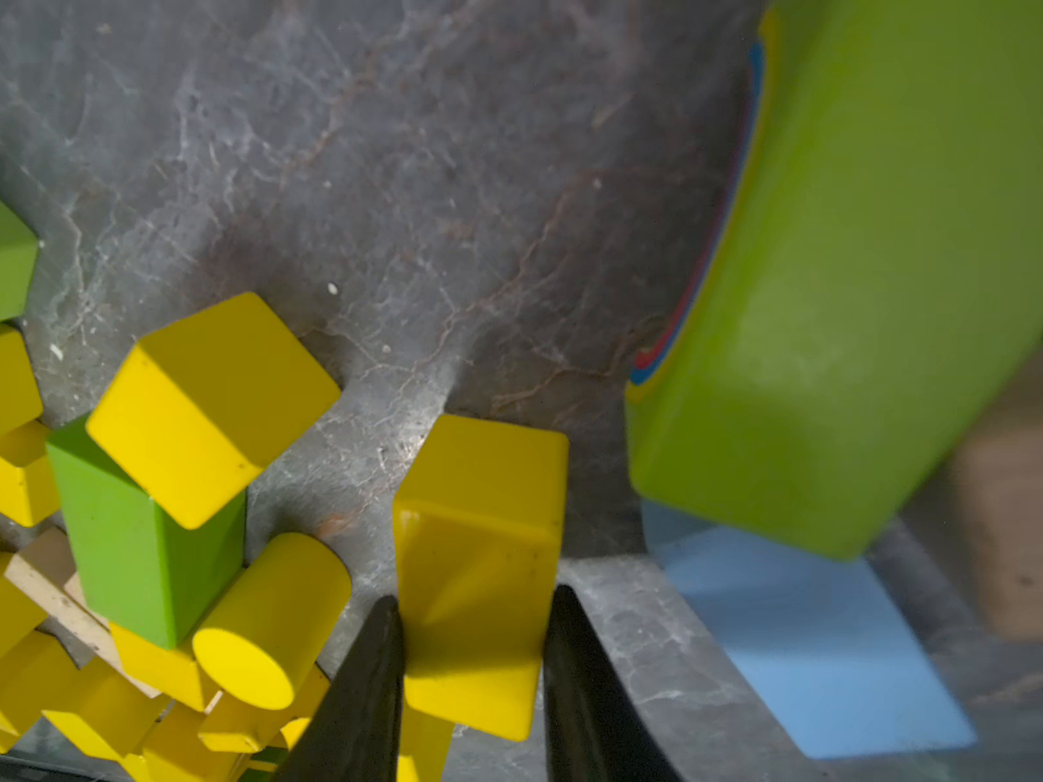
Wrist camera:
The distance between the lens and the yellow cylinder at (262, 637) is 11 cm.
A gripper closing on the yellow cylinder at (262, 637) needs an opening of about 3 cm.
